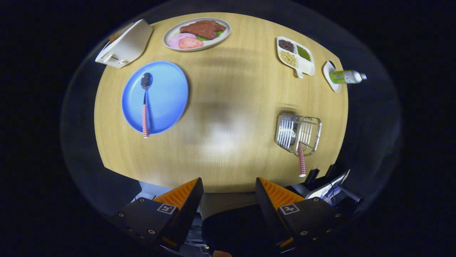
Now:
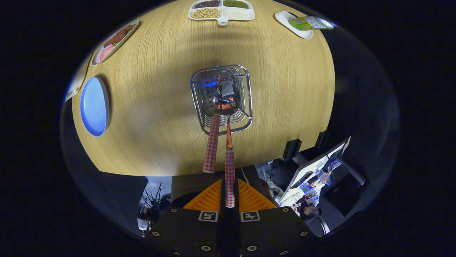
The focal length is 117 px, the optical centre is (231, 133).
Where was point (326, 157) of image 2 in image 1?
[330, 185]
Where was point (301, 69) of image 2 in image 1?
[329, 117]
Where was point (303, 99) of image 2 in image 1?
[326, 139]
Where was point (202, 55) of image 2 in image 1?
[283, 98]
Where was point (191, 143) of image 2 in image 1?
[252, 163]
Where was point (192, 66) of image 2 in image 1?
[276, 104]
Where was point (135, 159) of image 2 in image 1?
[180, 169]
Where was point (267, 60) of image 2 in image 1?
[314, 110]
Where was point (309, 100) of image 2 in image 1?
[329, 139]
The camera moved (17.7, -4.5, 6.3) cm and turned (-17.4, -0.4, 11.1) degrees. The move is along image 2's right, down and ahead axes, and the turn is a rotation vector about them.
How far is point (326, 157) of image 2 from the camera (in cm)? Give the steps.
Match in image 1: (330, 185)
Lens distortion: too large to triangulate
Depth by eye ≈ 50.9 cm
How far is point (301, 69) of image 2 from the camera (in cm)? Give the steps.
Match in image 1: (329, 117)
Lens distortion: too large to triangulate
Depth by eye ≈ 23.2 cm
